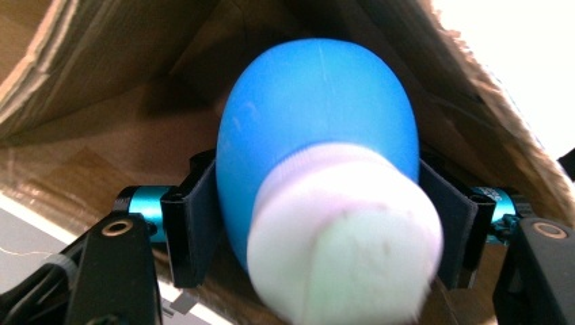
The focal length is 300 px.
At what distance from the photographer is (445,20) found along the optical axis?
2.51 inches

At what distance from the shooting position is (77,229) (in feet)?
0.233

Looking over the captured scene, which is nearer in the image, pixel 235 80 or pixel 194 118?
pixel 194 118

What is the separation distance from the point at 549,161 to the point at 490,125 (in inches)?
0.68

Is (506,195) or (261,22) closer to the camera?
(506,195)

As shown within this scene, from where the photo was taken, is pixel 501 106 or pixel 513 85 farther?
pixel 513 85

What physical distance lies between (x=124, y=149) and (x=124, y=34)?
0.041 m

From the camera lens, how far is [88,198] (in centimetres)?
8.1

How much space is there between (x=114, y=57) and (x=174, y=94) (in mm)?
93

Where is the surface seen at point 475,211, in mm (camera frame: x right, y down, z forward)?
(46, 12, 71)

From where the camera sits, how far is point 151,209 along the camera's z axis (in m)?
0.073

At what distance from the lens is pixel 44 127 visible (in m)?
0.088

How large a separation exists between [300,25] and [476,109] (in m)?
0.161

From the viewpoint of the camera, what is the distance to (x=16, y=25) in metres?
0.116

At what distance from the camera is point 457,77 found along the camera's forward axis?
76 mm

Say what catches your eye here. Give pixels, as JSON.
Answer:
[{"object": "white cap", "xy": [319, 156]}]

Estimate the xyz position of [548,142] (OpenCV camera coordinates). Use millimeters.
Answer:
(230, -18, 258)

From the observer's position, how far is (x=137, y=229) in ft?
0.212
